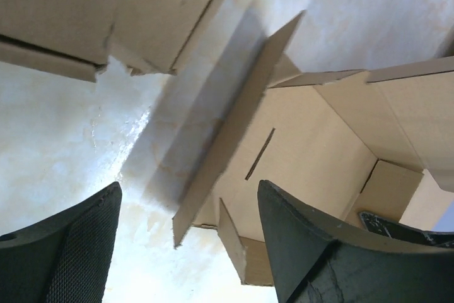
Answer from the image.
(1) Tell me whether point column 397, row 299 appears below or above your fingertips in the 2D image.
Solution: Below.
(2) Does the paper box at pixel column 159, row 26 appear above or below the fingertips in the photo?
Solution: Above.
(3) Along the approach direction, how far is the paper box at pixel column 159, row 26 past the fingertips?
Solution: 4.2 cm.
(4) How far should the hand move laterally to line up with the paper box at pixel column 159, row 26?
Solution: Left by 1.4 cm.
